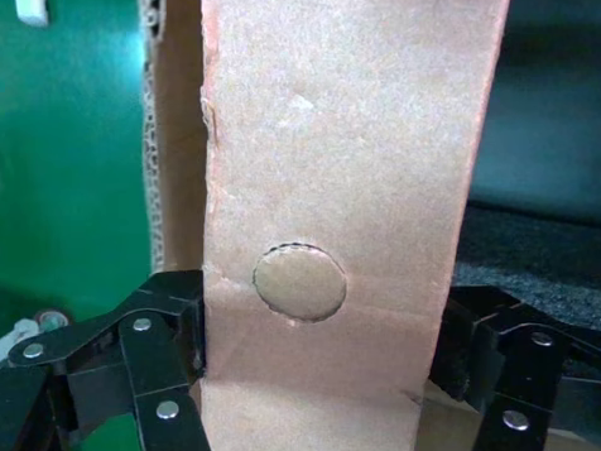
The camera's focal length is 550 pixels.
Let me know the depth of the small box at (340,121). 11.4 cm
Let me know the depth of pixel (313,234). 12.3 cm
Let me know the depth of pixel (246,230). 12.4 cm
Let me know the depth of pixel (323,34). 10.9 cm
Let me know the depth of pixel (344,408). 13.7 cm
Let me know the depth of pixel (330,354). 13.2 cm
